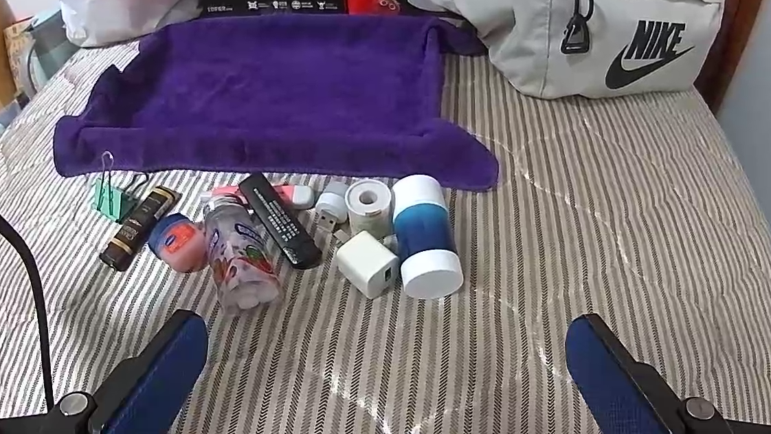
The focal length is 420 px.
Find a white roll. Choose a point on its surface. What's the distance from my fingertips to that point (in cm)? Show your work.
Where the fingertips would meet: at (390, 309), depth ≈ 12.9 cm
White roll: at (369, 198), depth ≈ 28.2 cm
Ahead = object depth − fingertip depth = 28.2 − 12.9 = 15.3 cm
Right of the fingertips ≈ -1.3 cm
Down from the fingertips ≈ -3.3 cm
Distance = √(ahead² + right² + down²) = √(15.3² + (-1.3)² + (-3.3)²) = 15.7 cm
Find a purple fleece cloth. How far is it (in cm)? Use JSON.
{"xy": [277, 92], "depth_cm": 39.6}
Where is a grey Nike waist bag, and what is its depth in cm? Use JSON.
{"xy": [586, 5], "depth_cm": 32.0}
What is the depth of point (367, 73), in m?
0.415
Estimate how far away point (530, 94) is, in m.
0.399
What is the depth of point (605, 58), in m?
0.350
